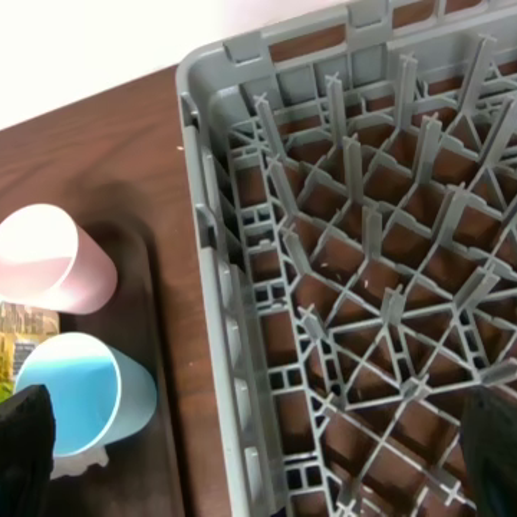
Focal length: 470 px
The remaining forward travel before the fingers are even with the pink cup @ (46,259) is 10.6 in.
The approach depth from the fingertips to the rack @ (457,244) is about 9.6 in.
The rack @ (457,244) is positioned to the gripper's right.
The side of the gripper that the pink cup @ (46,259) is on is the left.
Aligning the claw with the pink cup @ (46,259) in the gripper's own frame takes 7.0 in left and 3.5 in down.
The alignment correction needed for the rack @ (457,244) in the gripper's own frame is 5.5 in right and 2.5 in down.
